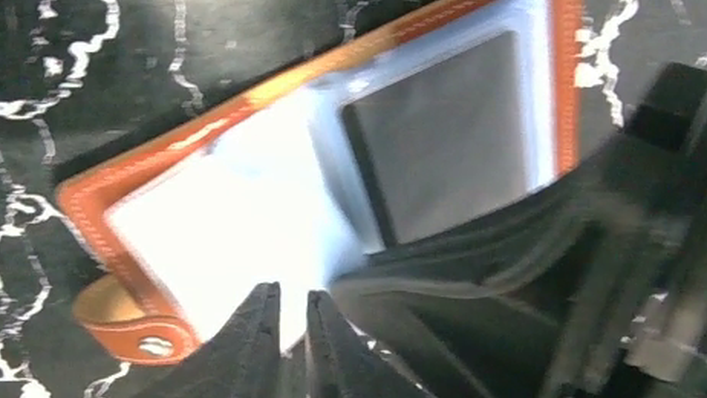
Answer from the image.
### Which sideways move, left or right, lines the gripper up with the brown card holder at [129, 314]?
left

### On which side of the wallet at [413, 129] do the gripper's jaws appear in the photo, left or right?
left

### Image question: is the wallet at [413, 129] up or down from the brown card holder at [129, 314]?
up

